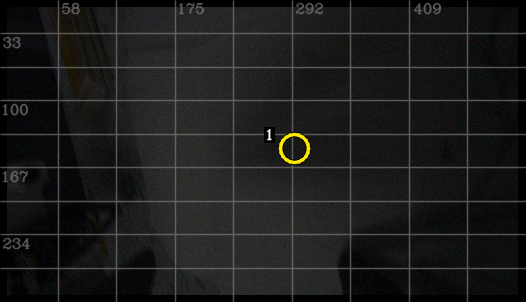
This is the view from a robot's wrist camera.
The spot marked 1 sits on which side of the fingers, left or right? right
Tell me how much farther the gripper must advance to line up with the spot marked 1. 3.9cm
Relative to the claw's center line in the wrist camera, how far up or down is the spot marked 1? up 3.8cm
